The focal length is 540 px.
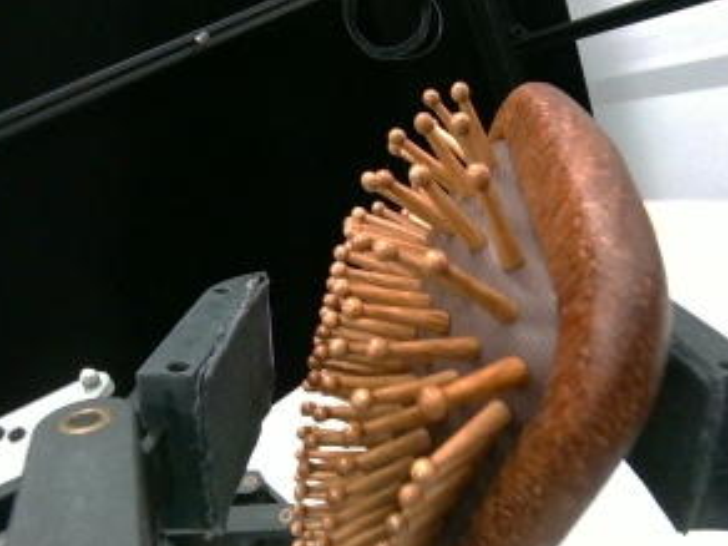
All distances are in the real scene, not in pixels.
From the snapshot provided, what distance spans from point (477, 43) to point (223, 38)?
66.6 centimetres

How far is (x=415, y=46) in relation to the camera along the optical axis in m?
1.432

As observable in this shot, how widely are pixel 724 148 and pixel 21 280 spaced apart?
1.665 metres

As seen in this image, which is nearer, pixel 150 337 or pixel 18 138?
pixel 18 138

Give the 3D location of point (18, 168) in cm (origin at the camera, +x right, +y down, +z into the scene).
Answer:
(-66.6, -20.2, 105.7)

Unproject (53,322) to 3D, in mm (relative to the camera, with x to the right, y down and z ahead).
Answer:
(-645, 104, 1138)

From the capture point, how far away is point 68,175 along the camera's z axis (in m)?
1.100

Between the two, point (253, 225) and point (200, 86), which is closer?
point (200, 86)

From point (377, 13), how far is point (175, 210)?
0.724m

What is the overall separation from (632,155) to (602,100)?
0.607 feet

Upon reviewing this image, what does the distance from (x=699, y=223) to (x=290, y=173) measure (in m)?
1.028

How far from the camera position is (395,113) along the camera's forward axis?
57.35 inches

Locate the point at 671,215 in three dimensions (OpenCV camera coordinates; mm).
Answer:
(287, -53, 496)

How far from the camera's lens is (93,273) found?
115.6 centimetres

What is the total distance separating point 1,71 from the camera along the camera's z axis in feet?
3.359

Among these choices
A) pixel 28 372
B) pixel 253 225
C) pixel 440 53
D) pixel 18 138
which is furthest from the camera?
pixel 440 53

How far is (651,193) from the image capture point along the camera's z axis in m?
1.594

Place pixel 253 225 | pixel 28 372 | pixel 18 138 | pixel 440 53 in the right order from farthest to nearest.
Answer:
1. pixel 440 53
2. pixel 253 225
3. pixel 28 372
4. pixel 18 138

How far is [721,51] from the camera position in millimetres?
1251

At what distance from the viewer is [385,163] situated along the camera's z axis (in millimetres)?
1475

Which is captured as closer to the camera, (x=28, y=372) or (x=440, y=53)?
(x=28, y=372)

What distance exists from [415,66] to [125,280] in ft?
2.957

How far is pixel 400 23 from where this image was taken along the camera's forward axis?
142.3 cm
